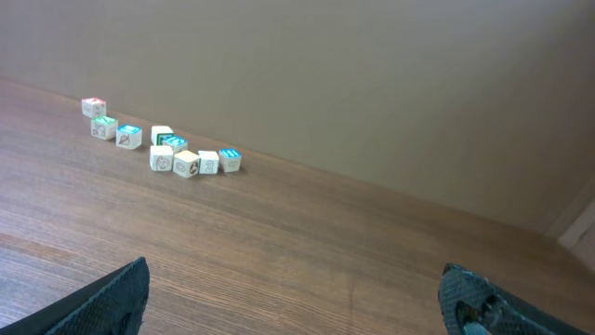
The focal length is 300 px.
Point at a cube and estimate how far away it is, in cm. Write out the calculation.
Pixel: (187, 159)
Opposite edges: (184, 177), (187, 151)
Span in pixels = √((187 - 184)² + (177 - 151)²) = 26 px
Physical span ≈ 4.2 cm
Distance from the camera = focal length · physical span / span in pixels = 300 · 4.2 / 26 = 48.5 cm
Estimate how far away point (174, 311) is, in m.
0.273
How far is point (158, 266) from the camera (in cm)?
31.3
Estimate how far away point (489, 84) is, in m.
0.543
